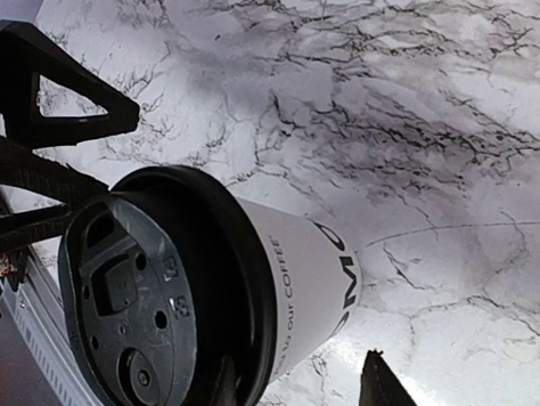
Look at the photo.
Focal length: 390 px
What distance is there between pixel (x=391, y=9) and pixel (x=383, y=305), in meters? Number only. 0.159
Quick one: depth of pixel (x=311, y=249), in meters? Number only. 0.130
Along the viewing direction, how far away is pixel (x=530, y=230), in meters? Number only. 0.150
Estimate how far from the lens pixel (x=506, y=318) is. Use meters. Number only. 0.153
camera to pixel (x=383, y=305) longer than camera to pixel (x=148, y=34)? no
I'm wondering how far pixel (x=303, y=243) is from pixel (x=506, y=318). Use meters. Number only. 0.108
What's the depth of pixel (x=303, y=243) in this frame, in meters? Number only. 0.127
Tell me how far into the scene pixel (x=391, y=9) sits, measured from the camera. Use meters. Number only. 0.194
